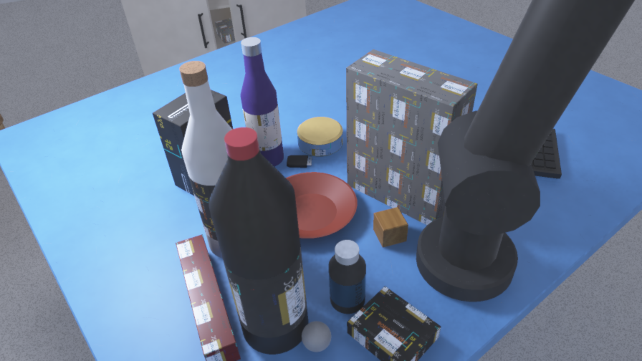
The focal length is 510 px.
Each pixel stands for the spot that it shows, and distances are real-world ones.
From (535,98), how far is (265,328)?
39.0 centimetres

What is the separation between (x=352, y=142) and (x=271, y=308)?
1.053ft

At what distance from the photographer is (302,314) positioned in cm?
62.1

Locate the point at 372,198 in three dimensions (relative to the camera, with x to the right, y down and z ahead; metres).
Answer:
(0.086, 0.029, 0.841)

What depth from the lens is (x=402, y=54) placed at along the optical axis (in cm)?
119.6

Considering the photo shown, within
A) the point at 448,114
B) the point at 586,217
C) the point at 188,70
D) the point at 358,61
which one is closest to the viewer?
the point at 188,70

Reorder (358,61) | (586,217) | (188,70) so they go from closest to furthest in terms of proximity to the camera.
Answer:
1. (188,70)
2. (358,61)
3. (586,217)

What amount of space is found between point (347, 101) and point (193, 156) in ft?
0.813

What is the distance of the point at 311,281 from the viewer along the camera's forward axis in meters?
0.719

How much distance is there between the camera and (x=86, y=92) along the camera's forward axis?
265.6 centimetres

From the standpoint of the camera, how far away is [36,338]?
5.172 feet

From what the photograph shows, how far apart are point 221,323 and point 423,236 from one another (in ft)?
0.997

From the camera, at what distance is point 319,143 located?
0.904 m

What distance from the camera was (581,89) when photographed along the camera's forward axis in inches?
41.57

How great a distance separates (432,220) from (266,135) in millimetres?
310

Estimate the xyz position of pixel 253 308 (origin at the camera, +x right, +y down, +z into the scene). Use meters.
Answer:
(-0.077, 0.145, 0.573)

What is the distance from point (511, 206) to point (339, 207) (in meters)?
0.308

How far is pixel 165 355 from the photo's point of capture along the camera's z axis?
0.644 meters

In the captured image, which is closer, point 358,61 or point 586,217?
point 358,61

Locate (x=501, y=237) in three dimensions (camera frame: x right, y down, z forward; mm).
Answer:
(235, 74, 659)

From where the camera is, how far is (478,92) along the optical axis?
106.4 cm

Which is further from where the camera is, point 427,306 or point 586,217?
point 586,217

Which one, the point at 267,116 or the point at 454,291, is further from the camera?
the point at 267,116
